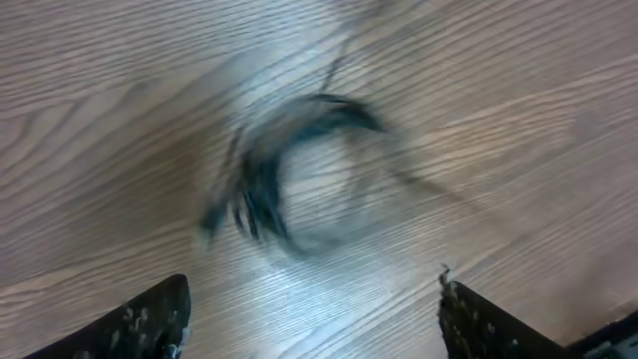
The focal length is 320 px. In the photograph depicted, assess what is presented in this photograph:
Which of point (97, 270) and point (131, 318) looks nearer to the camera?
point (131, 318)

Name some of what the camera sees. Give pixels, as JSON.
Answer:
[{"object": "cables", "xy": [289, 189]}]

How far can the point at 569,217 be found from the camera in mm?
402

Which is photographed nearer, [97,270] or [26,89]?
[26,89]

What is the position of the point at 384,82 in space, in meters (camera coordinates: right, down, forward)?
(0.060, -0.092, 0.305)

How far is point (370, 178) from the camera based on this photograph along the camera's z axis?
324 mm

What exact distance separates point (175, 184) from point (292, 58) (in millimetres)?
150

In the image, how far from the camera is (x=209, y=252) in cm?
30.3

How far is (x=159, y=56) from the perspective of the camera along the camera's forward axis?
257 millimetres

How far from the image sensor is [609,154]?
392 mm

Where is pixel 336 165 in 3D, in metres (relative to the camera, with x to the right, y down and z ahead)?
(0.016, -0.014, 0.313)

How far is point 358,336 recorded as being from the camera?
36.6 cm

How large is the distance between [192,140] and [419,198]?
0.755 ft

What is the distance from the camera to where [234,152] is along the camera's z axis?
28.8 cm

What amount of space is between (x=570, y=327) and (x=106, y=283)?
0.576 m

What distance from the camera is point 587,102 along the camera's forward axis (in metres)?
0.367

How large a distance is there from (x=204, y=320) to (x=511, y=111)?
38.4 cm

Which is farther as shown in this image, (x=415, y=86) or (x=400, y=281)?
(x=400, y=281)
